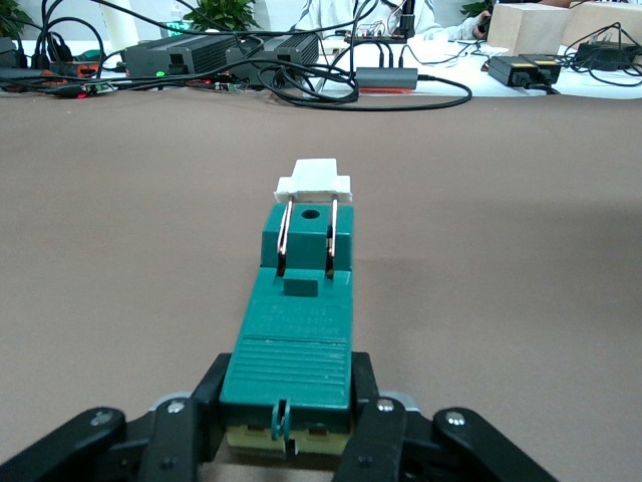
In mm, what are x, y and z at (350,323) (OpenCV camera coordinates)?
(10, 31, 152)

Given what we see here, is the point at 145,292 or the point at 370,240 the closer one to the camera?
the point at 145,292

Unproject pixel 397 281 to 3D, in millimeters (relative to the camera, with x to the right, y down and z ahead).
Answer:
(42, 20, 220)

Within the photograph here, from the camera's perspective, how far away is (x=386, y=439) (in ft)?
0.308

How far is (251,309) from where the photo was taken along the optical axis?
158mm

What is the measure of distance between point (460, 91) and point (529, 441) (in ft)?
1.775

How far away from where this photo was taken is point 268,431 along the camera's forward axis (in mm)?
133

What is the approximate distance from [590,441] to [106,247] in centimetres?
27.5

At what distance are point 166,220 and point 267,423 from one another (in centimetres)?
19.6

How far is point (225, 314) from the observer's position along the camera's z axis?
20.1 cm

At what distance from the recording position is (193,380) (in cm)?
16.9

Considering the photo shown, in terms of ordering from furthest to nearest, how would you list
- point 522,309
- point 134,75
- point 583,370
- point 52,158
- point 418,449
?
point 134,75 > point 52,158 > point 522,309 > point 583,370 > point 418,449

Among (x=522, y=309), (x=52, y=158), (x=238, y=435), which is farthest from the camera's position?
(x=52, y=158)

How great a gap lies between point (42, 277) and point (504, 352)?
25.7 centimetres

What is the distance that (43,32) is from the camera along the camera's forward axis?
67.2 cm

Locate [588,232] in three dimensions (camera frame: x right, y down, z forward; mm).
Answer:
(178, -9, 259)

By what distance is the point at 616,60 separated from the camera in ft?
2.291

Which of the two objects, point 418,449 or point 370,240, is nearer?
point 418,449

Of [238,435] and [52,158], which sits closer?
[238,435]

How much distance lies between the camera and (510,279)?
22.0 cm

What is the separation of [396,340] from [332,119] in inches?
13.68

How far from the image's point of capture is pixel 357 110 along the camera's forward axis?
1.642 ft

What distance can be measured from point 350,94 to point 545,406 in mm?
476
